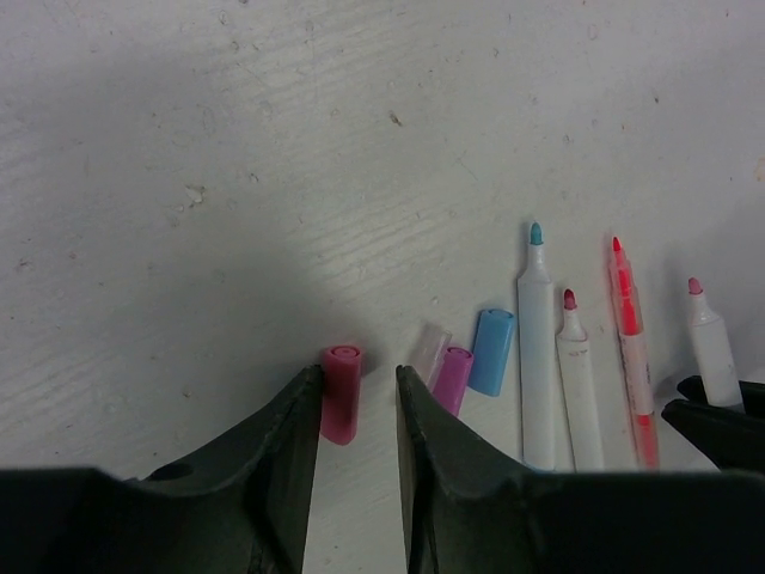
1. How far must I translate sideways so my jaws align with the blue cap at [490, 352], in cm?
right by 4.5
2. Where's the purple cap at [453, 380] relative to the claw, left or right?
right
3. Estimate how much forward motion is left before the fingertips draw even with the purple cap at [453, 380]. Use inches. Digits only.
0.2
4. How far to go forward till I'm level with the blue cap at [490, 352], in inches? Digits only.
0.6
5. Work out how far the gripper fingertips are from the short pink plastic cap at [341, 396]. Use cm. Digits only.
1.1
